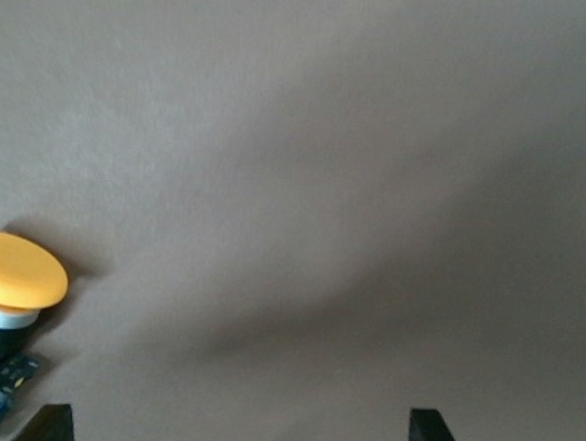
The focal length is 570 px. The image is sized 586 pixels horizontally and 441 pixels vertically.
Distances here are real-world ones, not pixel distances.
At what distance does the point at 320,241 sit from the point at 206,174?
0.046m

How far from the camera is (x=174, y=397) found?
21.1 centimetres

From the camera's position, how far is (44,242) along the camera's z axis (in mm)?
203

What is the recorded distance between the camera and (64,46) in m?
0.193

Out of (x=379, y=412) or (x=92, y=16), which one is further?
(x=379, y=412)

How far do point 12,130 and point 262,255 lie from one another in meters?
0.098

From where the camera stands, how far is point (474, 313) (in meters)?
0.206

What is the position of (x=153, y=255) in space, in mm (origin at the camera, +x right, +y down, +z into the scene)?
(-50, 13, 203)

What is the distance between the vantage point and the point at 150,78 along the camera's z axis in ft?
0.638

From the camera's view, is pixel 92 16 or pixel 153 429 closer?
pixel 92 16

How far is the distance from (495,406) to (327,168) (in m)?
0.107

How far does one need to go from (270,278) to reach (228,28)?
0.287 ft

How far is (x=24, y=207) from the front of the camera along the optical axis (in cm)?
20.1

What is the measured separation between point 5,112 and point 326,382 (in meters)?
0.150

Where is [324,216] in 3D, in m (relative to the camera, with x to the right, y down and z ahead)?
(0.011, -0.002, 0.201)

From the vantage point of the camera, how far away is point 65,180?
200 mm

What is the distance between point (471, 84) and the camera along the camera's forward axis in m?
0.195

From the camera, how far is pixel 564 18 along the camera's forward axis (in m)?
0.192

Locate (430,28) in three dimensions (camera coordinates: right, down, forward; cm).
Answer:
(4.6, -6.5, 19.2)

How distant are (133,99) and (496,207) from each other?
0.132 m
